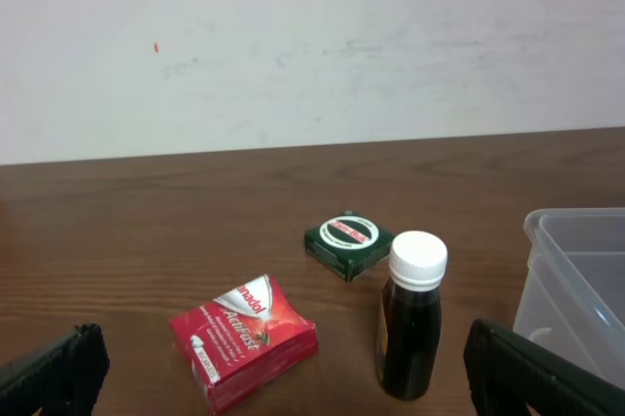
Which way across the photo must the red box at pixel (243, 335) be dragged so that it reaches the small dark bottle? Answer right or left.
Right
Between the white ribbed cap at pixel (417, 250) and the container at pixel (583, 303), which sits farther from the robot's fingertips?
The container
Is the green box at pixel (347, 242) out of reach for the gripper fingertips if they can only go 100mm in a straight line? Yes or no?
Yes
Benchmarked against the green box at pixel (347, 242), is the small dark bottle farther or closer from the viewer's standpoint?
Closer
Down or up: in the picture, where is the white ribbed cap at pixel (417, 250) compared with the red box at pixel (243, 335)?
Up
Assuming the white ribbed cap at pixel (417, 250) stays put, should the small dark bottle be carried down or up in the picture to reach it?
Up
